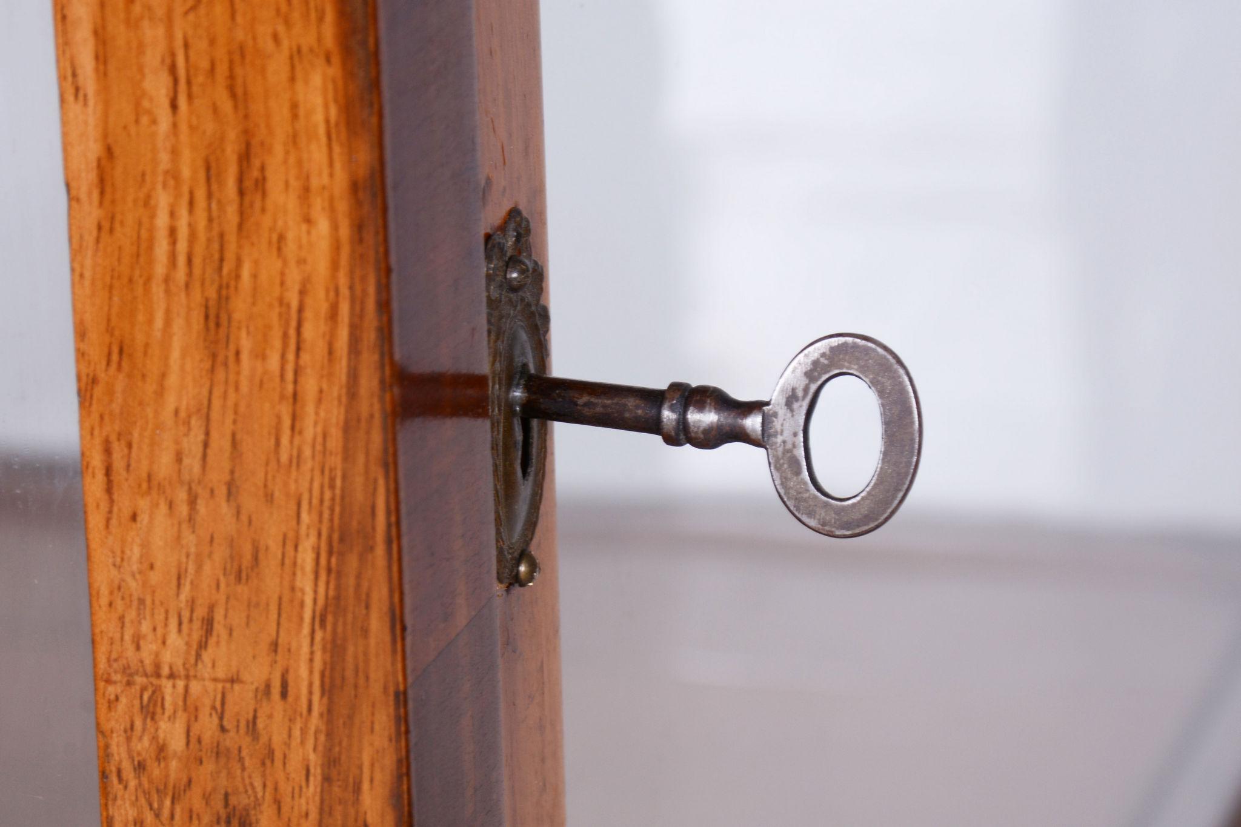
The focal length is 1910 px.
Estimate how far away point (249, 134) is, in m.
0.19
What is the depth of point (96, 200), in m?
0.19
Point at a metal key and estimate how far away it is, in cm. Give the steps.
Pixel: (763, 423)
Opposite edges: (514, 393), (920, 445)
Size in the image = √((920 - 514)² + (445 - 393)²) = 409 px
True size ≈ 4.8 cm
Depth = focal length · true size / size in the image = 1910 · 4.8 / 409 = 22.4 cm
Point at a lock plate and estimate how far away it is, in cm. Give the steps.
Pixel: (506, 375)
Opposite edges: (514, 207), (514, 583)
Size in the image = 583 - 207 = 376 px
True size ≈ 4.8 cm
Depth = focal length · true size / size in the image = 1910 · 4.8 / 376 = 24.4 cm
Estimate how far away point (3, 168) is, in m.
0.21
